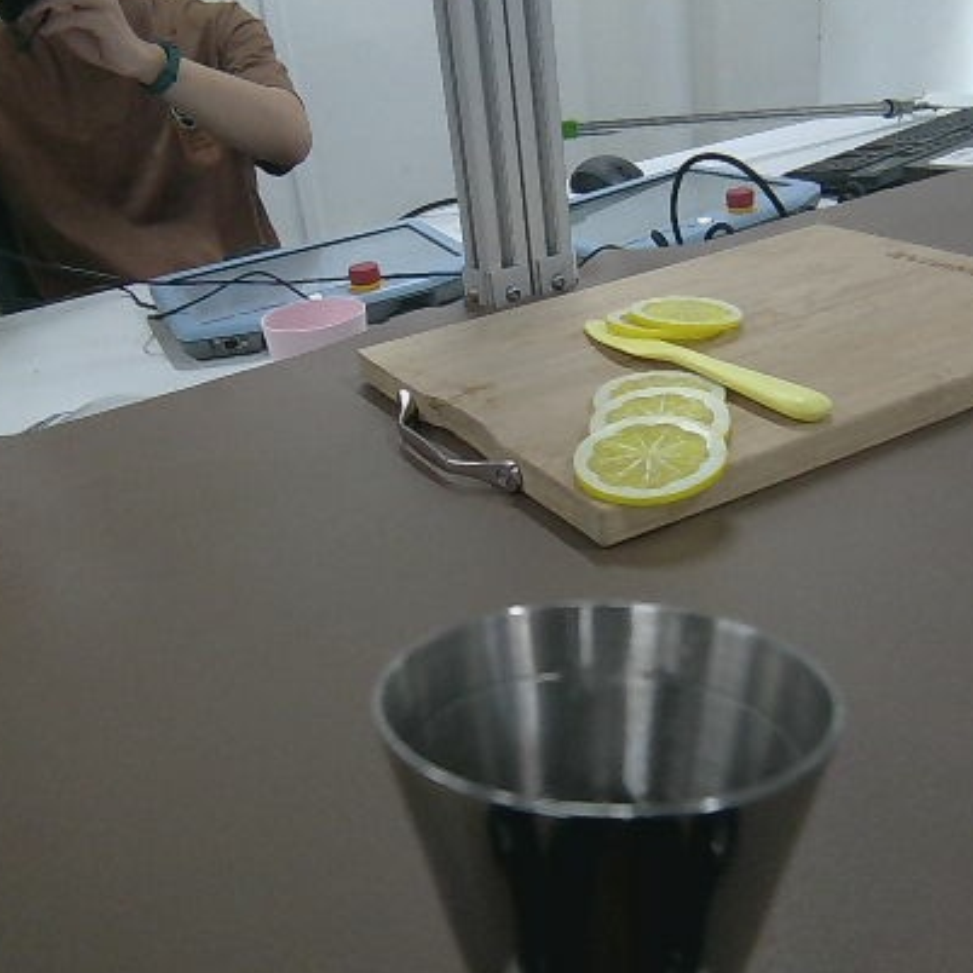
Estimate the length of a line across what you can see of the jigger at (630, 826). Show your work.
Real span: about 3.9 cm
Endpoints: (415, 826), (799, 826)
Span in pixels = 799 - 415 = 384 px
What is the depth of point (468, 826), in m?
0.109
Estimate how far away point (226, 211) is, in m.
1.569
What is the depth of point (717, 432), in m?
0.441
